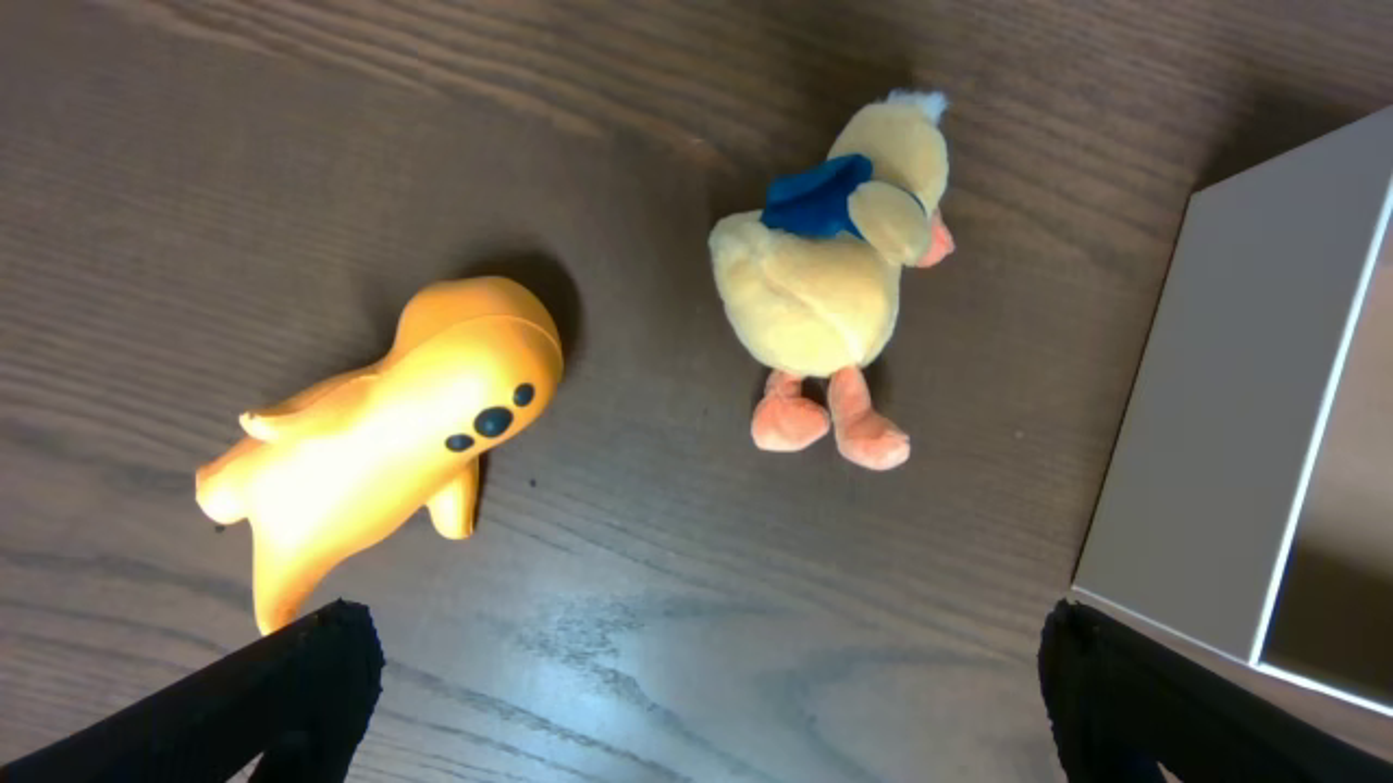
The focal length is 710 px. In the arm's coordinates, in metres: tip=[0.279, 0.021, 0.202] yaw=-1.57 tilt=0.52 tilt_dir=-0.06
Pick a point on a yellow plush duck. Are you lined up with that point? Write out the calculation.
Yellow plush duck: pixel (810, 253)
Going straight down, the gripper lands at: (682, 500)
Offset right in the picture ≈ 0.044 m
Offset up in the picture ≈ 0.093 m
Picture right, in the arm's axes = (cos(yaw), sin(yaw)) = (cos(-1.57), sin(-1.57)) = (0.001, -1.000)
Picture up, in the arm's axes = (-sin(yaw), cos(yaw)) = (1.000, 0.001)
Move = offset right × picture right + offset up × picture up = 0.044 × (0.001, -1.000) + 0.093 × (1.000, 0.001) = (0.093, -0.044) m
Target = tip + move = (0.279, 0.021) + (0.093, -0.044) = (0.372, -0.023) m
Distance to move = √(0.093² + (-0.044)²) = 0.103 m
Lined up (within 0.02 m)? 0.103 ≥ 0.02, so no
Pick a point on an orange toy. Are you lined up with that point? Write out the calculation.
Orange toy: pixel (360, 453)
Going straight down, the gripper lands at: (682, 500)
Offset right in the picture ≈ -0.113 m
Offset up in the picture ≈ 0.021 m
Picture right, in the arm's axes = (cos(yaw), sin(yaw)) = (cos(-1.57), sin(-1.57)) = (0.001, -1.000)
Picture up, in the arm's axes = (-sin(yaw), cos(yaw)) = (1.000, 0.001)
Move = offset right × picture right + offset up × picture up = -0.113 × (0.001, -1.000) + 0.021 × (1.000, 0.001) = (0.021, 0.113) m
Target = tip + move = (0.279, 0.021) + (0.021, 0.113) = (0.300, 0.134) m
Distance to move = √(0.021² + 0.113²) = 0.115 m
Lined up (within 0.02 m)? 0.115 ≥ 0.02, so no
